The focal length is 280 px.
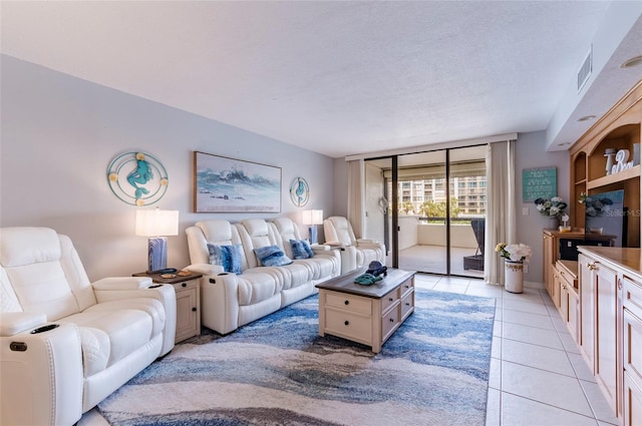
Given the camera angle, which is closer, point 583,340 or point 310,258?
point 583,340

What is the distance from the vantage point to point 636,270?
1336 millimetres

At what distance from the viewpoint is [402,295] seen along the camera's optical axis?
2830mm

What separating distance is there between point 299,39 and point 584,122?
9.43 feet

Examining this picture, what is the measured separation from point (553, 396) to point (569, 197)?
3228 mm

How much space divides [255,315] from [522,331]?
8.67 feet

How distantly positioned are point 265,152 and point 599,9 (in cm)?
373

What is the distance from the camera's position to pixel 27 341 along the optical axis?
4.57ft

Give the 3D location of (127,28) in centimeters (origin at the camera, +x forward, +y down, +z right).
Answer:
(179, -119, -124)

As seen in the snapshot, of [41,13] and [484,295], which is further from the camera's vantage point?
[484,295]

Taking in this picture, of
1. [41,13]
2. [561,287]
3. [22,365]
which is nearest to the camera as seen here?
[22,365]

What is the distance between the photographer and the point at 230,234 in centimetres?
347

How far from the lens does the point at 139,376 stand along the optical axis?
199cm

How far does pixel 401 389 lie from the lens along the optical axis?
183cm

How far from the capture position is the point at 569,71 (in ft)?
7.57

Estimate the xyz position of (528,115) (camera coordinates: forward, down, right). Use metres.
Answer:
(3.42, -1.20, 2.55)

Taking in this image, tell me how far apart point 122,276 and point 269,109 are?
2.33m

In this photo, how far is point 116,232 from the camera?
8.93 ft

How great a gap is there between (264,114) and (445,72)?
2029 mm

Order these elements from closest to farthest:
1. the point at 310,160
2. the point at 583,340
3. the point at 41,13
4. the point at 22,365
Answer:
1. the point at 22,365
2. the point at 41,13
3. the point at 583,340
4. the point at 310,160

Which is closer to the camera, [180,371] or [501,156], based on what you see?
[180,371]

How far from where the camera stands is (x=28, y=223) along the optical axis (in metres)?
2.21

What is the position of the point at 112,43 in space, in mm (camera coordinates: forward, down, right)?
(1955, -1191, -1463)
